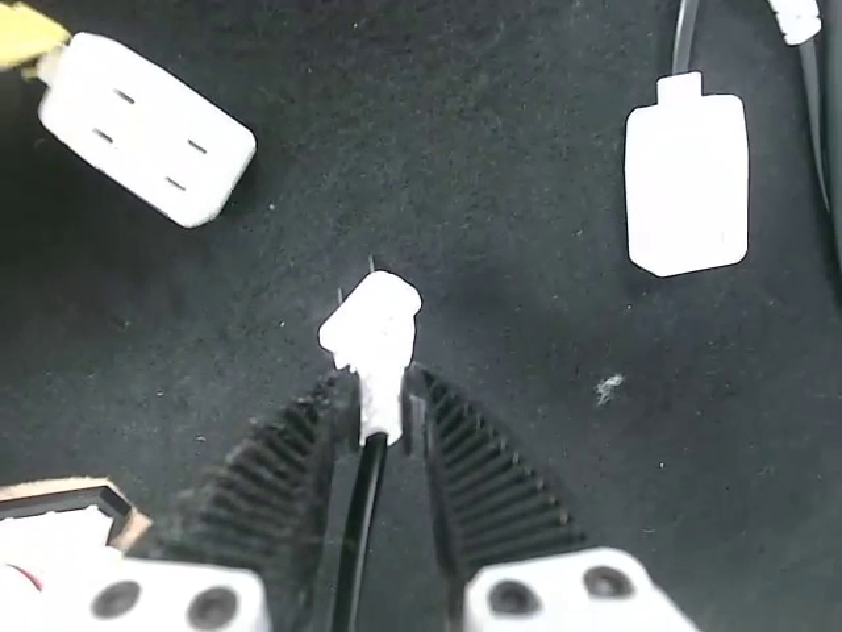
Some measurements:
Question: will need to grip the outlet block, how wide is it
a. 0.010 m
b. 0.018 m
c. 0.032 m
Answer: c

